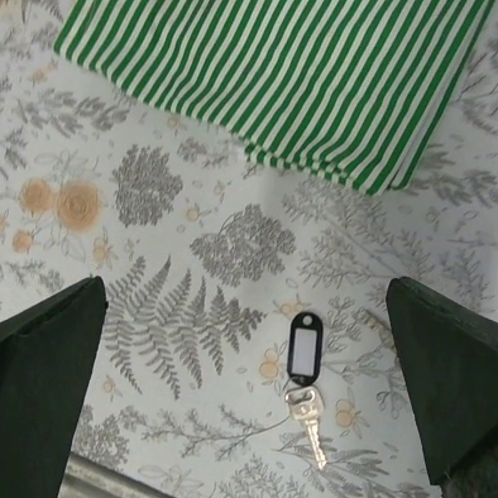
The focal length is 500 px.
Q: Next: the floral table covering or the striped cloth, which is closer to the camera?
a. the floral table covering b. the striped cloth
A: b
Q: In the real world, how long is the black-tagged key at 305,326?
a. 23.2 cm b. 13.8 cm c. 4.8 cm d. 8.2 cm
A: c
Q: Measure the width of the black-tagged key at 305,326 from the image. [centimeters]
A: 2.2 cm
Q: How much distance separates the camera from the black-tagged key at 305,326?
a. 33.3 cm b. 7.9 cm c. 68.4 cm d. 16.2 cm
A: a
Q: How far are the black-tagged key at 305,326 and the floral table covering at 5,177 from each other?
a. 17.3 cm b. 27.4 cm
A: b
